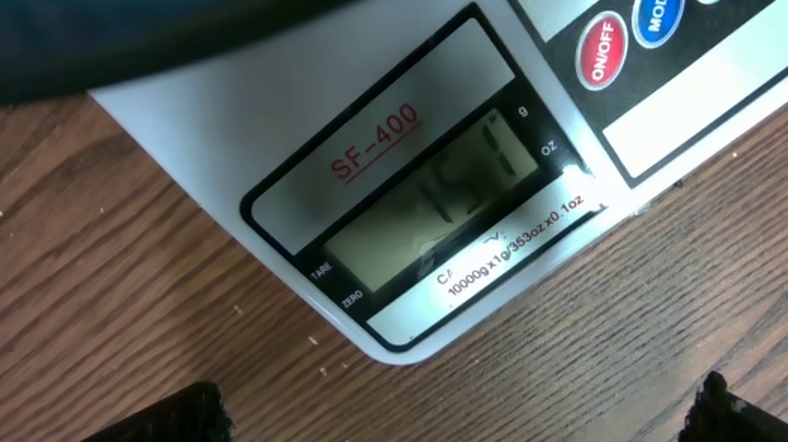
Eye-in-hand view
Query: Please give the horizontal and the vertical move that line up the jaws with the scale at x=420, y=145. (Unit: m) Just the number. Use signs: + is right and down.
Result: (-0.009, -0.043)
Query: Looking down the gripper's axis, how far ahead of the tips is the scale at x=420, y=145? (Unit: m) Just the number.
Result: 0.035
